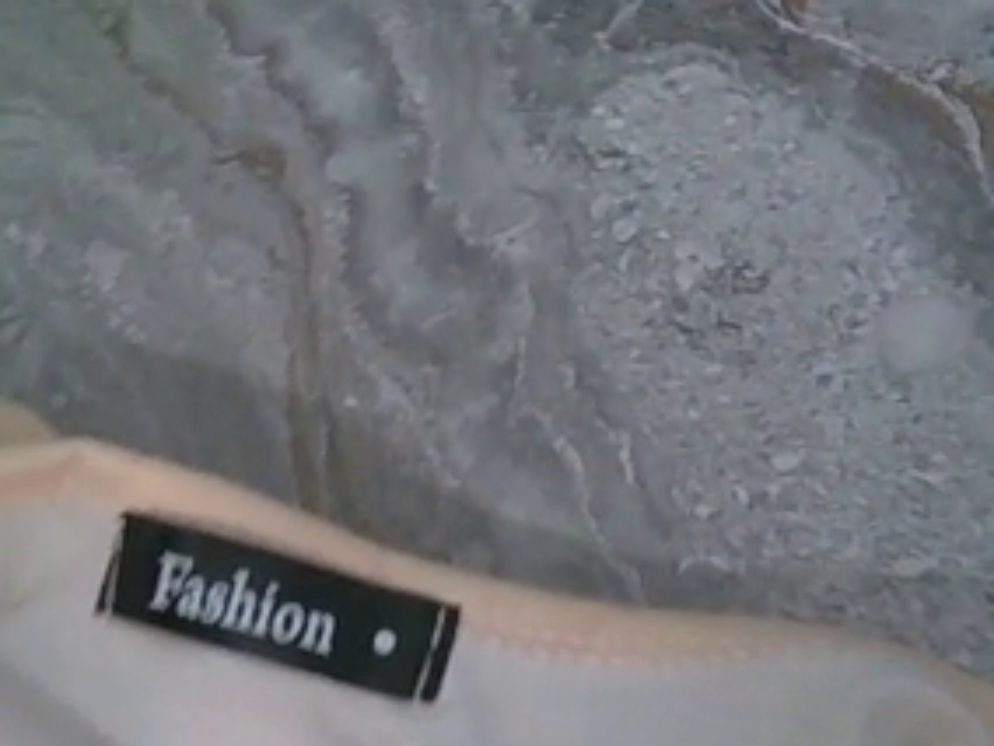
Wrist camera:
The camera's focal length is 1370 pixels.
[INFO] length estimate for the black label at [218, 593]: 0.049 m.
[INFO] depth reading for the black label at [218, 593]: 0.187 m.
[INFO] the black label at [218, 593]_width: 0.014 m.
